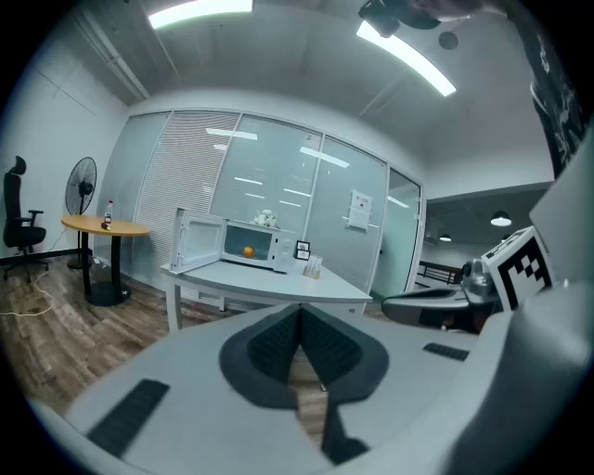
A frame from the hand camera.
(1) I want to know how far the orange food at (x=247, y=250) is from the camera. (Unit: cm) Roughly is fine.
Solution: The depth is 80 cm.
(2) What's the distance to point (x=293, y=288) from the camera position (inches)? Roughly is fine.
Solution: Point (x=293, y=288) sits about 24 in away.
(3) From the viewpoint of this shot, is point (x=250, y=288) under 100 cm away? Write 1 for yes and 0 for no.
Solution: 1
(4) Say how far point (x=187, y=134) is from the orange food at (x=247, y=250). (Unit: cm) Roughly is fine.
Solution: The distance is about 179 cm.
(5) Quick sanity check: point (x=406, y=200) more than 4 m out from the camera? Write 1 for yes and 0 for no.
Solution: 0
